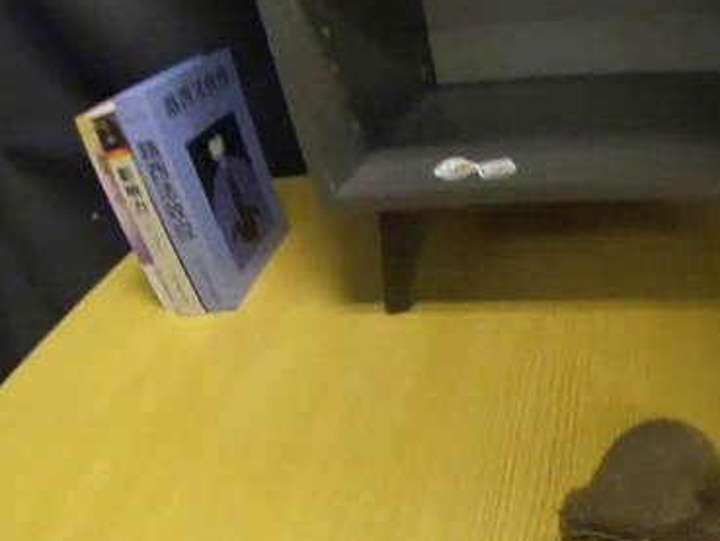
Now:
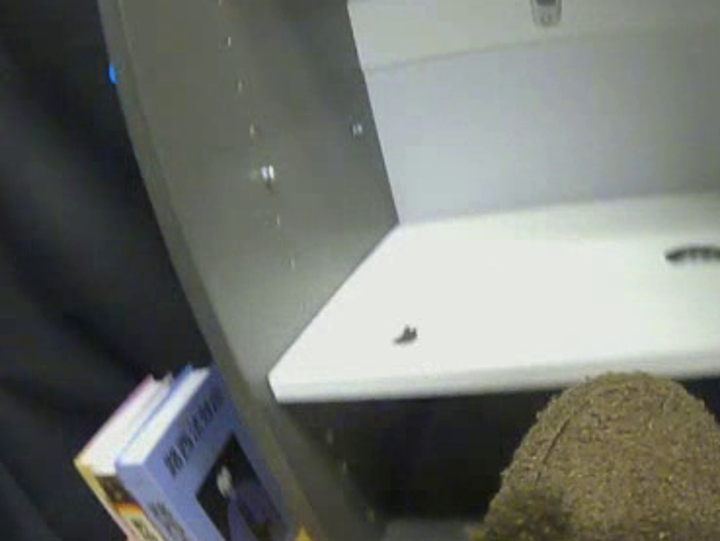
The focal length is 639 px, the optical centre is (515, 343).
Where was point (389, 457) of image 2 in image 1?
[380, 92]
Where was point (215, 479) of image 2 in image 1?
[209, 141]
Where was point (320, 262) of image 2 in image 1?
out of view
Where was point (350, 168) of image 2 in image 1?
out of view
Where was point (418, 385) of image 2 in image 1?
out of view
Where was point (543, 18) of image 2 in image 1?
out of view
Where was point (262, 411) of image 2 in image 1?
out of view
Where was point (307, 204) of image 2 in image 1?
out of view
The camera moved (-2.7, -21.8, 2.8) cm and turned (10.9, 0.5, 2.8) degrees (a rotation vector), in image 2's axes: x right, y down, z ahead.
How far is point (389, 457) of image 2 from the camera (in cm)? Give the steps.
In image 1: (380, 92)
Lens distortion: too large to triangulate
Estimated depth ≈ 47.9 cm
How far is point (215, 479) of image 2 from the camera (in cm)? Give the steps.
In image 1: (209, 141)
Lens distortion: too large to triangulate
Estimated depth ≈ 48.4 cm
